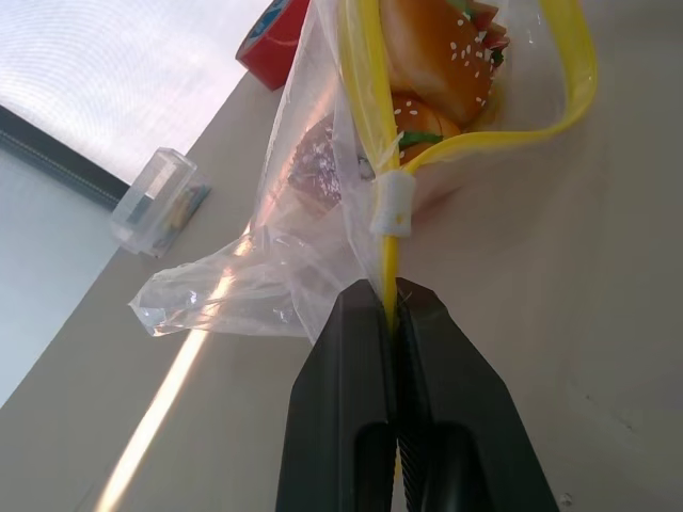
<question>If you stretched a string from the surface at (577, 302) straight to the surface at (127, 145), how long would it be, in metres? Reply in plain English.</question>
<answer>The actual distance between the surface at (577, 302) and the surface at (127, 145) is close to 0.821m.</answer>
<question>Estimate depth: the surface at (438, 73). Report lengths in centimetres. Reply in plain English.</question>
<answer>The distance between the lens and the surface at (438, 73) is 15.4cm.</answer>
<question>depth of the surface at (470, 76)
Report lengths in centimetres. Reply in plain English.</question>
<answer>The surface at (470, 76) has a depth from the camera of 16.0cm.</answer>
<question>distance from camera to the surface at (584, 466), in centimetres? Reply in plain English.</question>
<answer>From where the picture was taken, the surface at (584, 466) is about 8.9cm away.</answer>
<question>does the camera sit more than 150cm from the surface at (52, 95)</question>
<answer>nope</answer>
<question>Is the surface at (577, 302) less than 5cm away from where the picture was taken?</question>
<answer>nope</answer>
